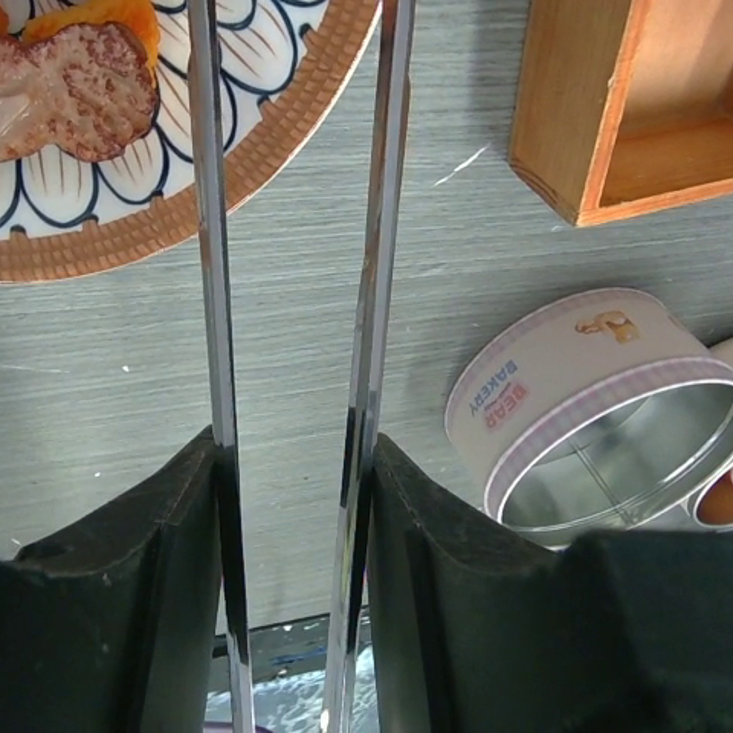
**Question:** How far would the fingers have to move in a straight line to touch the patterned plate at x=48, y=214?
1. 0.212 m
2. 0.100 m
3. 0.949 m
4. 0.449 m
**Answer:** 2. 0.100 m

